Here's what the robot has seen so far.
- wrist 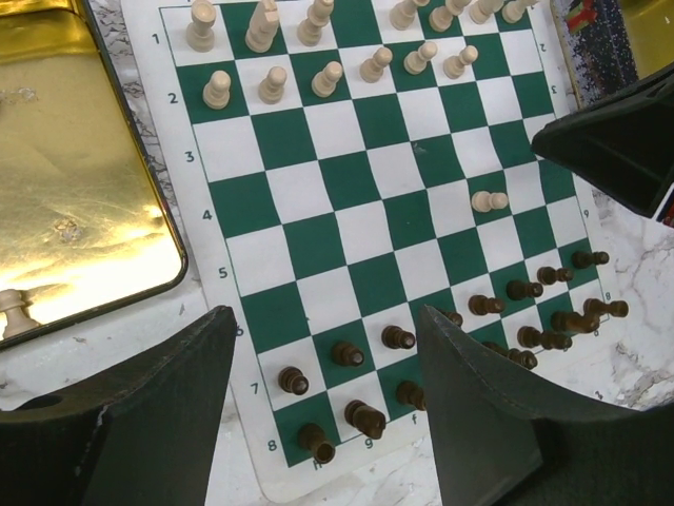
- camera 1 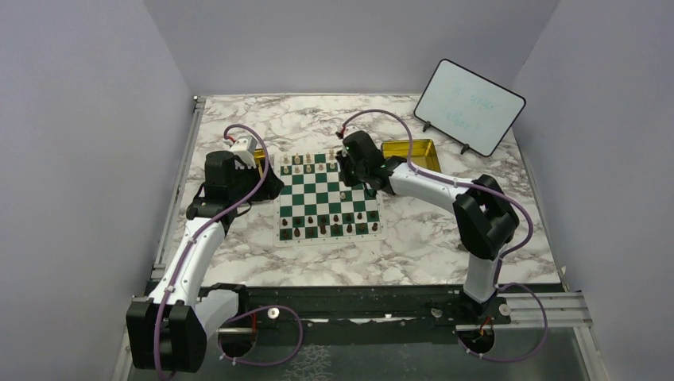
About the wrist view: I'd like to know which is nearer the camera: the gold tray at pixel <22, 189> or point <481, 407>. Checking the gold tray at pixel <22, 189> against point <481, 407>, the one with less depth is point <481, 407>.
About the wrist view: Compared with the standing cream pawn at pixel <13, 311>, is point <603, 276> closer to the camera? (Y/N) N
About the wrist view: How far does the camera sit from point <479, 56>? Point <479, 56> lies at roughly 0.365 m from the camera.
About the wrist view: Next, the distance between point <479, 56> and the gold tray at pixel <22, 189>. The distance separating point <479, 56> and the gold tray at pixel <22, 189> is roughly 0.332 m.
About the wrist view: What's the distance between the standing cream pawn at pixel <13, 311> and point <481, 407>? As the crow flies, the standing cream pawn at pixel <13, 311> to point <481, 407> is 0.245 m.
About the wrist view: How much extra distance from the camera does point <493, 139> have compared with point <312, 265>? The depth offset of point <493, 139> relative to point <312, 265> is 0.061 m.
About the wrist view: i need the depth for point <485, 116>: The estimated depth of point <485, 116> from the camera is 0.361 m.
